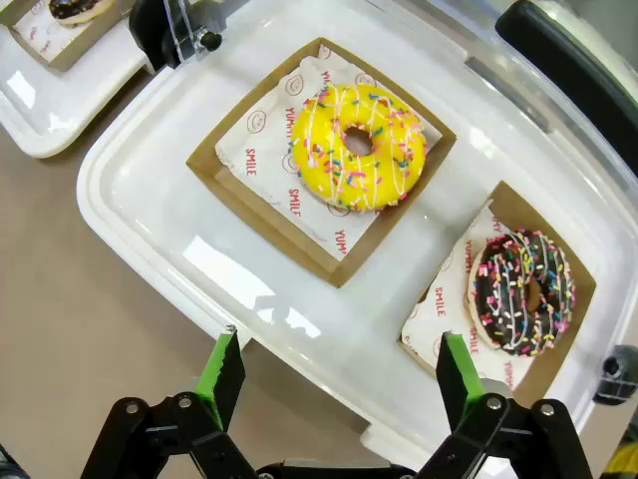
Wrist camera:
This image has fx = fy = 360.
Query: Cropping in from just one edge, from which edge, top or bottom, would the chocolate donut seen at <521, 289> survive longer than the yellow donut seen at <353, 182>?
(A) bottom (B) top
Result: (B)
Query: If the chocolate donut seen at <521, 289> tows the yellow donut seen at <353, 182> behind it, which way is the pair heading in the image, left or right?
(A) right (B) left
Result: (A)
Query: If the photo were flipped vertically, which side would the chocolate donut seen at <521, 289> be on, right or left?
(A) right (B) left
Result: (A)
